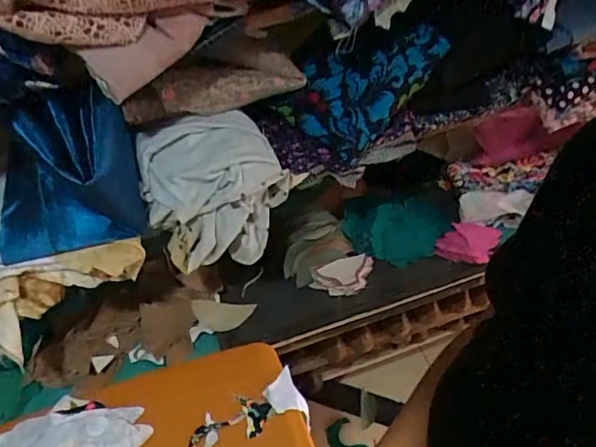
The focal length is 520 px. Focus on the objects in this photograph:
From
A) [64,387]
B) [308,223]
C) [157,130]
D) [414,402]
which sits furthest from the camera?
[308,223]

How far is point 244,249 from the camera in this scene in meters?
0.74

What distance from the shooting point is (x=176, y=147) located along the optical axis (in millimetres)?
680

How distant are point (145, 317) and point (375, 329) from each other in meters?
0.46

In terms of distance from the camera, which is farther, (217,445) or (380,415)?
(380,415)

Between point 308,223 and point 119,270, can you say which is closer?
point 119,270

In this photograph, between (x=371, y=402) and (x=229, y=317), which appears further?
(x=371, y=402)

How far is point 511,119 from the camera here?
1.22m

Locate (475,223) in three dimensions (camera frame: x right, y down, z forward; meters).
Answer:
(0.335, 0.001, 0.973)

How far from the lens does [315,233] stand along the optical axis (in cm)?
94.3

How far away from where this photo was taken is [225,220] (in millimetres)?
691

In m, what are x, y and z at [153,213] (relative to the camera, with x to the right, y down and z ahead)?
(-0.192, -0.013, 0.684)

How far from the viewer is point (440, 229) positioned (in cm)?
98.2

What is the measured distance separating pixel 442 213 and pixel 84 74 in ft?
2.28

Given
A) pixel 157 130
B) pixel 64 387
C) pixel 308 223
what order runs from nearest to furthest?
pixel 157 130
pixel 64 387
pixel 308 223

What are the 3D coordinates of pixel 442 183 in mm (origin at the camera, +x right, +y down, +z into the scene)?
(298, -84, 1068)

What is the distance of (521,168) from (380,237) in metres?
0.34

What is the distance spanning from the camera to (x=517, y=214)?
3.170 ft

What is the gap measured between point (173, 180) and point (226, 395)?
290 millimetres

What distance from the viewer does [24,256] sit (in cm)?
63.1

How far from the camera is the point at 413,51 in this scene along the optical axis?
2.340 ft

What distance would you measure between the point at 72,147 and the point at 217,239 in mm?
214

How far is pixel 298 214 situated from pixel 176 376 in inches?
15.45
